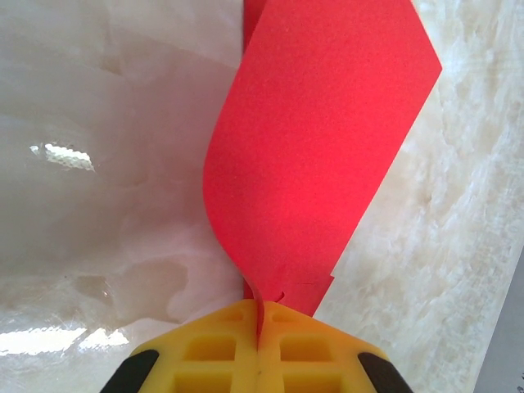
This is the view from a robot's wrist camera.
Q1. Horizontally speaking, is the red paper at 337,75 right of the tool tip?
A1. Yep.

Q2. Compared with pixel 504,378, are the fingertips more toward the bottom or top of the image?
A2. Top.

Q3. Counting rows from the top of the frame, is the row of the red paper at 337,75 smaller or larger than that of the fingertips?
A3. Smaller.

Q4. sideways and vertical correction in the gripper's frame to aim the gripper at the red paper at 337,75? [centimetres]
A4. 3.5 centimetres right / 5.9 centimetres up.

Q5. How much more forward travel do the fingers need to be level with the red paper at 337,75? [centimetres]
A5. 8.5 centimetres.

